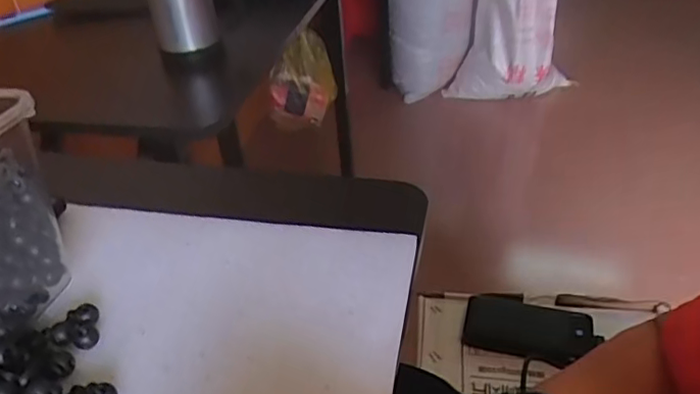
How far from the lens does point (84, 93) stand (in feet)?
3.066

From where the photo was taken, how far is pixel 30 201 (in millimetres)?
358

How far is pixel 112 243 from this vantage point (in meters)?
0.450

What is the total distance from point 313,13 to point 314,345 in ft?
2.828

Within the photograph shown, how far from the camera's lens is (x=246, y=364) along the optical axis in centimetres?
35.8

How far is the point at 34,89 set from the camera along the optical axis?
903 mm

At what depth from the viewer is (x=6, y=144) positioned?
0.331m

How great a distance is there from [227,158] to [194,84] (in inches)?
28.56

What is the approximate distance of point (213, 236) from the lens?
45.2 centimetres

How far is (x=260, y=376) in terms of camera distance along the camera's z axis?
0.351 meters

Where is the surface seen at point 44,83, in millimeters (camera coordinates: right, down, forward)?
(-482, -179, 910)

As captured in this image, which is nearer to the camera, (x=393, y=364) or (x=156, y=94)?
(x=393, y=364)

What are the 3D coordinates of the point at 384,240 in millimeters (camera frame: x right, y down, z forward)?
(26, 33, 444)

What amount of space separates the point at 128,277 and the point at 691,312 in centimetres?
37.5

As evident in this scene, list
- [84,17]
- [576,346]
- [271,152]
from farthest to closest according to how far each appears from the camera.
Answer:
[271,152]
[84,17]
[576,346]

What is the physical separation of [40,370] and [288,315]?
0.150 meters

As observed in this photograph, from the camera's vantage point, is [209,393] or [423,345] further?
[423,345]

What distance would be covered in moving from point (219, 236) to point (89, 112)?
59.7 centimetres

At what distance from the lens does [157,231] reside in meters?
0.471

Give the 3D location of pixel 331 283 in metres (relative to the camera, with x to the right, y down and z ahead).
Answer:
(-0.013, 0.060, 0.404)

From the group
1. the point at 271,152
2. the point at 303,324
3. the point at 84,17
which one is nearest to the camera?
the point at 303,324

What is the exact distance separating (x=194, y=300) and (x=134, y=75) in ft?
1.759

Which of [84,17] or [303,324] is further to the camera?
[84,17]
